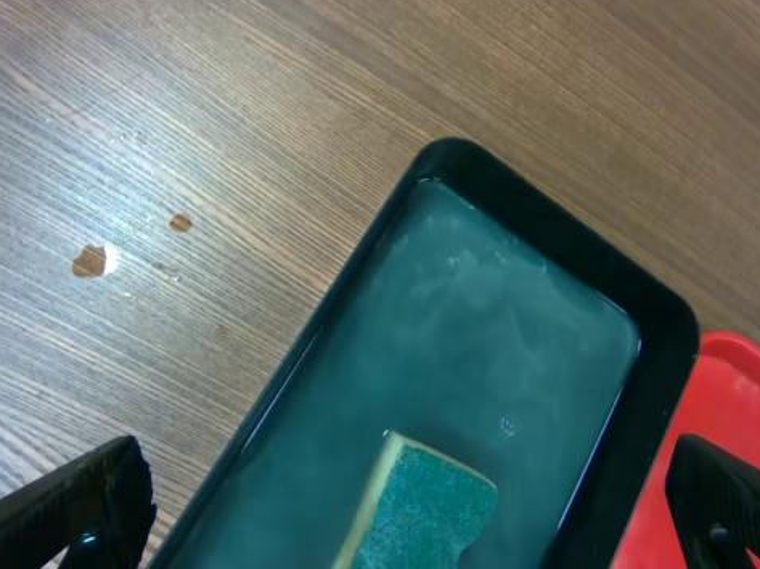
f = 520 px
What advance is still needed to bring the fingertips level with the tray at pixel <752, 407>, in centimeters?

19.1

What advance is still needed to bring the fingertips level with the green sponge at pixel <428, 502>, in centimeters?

10.0

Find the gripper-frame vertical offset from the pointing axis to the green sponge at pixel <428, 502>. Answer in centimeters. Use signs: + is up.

-12.5

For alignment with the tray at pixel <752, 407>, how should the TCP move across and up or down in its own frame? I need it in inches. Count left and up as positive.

-8.7, -5.8

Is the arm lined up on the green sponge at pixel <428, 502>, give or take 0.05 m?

Nope.

